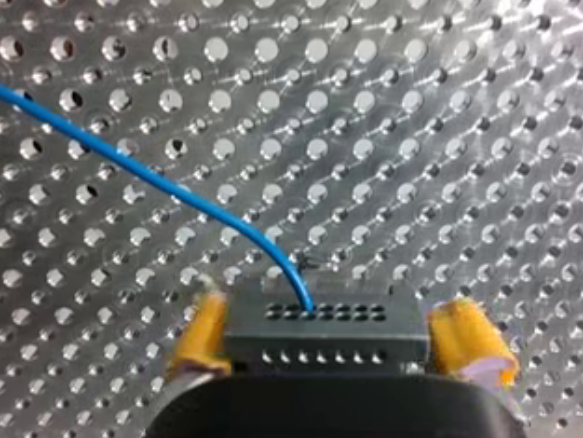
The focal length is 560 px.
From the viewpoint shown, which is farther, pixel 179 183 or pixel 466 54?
pixel 179 183

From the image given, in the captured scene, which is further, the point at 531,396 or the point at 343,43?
the point at 531,396

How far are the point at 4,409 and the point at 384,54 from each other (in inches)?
9.91

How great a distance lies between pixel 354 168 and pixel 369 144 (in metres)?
0.01

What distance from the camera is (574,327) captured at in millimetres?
269

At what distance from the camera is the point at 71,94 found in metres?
0.24

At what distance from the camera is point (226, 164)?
0.803 ft

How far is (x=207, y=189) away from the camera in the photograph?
9.80 inches

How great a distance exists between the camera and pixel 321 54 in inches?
8.94

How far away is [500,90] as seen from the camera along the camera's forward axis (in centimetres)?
23.0

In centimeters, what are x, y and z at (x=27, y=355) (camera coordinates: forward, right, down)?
(28.3, -12.9, 6.6)

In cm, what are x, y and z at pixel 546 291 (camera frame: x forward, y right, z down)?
(26.2, 12.3, 3.5)

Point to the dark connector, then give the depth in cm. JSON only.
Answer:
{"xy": [325, 325], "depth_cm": 12.9}

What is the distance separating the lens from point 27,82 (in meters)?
0.23

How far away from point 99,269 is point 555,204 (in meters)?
0.21

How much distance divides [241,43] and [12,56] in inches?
3.58

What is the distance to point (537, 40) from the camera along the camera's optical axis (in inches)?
8.78

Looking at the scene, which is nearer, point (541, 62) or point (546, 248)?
point (541, 62)
